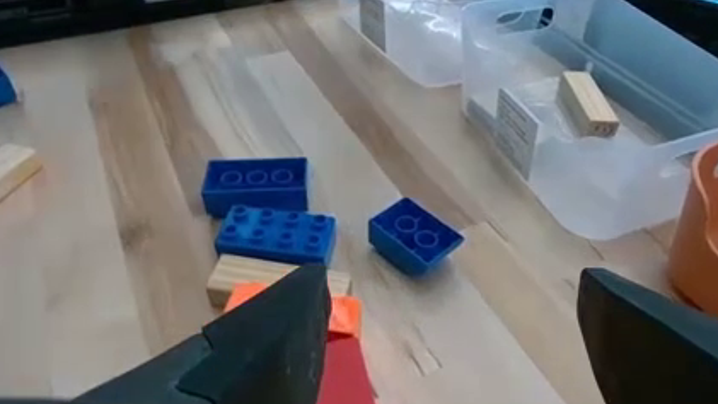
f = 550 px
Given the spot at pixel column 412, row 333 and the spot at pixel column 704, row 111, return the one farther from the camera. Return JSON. {"result": "spot at pixel column 704, row 111"}
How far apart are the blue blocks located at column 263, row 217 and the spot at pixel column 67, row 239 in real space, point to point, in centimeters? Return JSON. {"result_cm": 12.2}
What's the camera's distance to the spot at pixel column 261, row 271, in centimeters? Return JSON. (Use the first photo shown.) {"result_cm": 31.3}
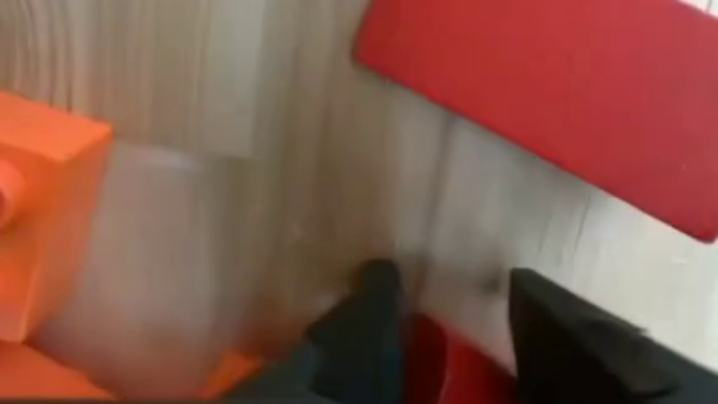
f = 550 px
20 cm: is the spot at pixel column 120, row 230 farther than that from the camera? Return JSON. {"result": false}
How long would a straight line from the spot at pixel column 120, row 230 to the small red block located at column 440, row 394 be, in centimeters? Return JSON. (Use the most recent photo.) {"result_cm": 6.2}
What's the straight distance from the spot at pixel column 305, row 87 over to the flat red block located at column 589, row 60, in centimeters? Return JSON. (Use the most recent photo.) {"result_cm": 4.5}
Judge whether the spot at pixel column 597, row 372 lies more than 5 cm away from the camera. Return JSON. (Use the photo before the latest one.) {"result": true}
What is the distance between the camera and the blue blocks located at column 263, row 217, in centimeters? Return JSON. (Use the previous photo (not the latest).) {"result_cm": 34.0}
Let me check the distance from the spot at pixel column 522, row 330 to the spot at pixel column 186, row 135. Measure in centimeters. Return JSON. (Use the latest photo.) {"result_cm": 6.5}
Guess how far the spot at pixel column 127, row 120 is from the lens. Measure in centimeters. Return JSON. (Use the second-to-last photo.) {"result_cm": 44.8}
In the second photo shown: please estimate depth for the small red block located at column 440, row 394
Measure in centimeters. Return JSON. {"result_cm": 8.6}
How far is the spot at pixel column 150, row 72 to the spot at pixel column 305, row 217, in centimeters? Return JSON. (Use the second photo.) {"result_cm": 3.5}
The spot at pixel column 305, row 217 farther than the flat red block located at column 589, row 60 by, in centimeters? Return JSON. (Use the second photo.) {"result_cm": 2.6}
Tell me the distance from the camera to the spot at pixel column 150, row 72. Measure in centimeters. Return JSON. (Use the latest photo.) {"result_cm": 9.1}
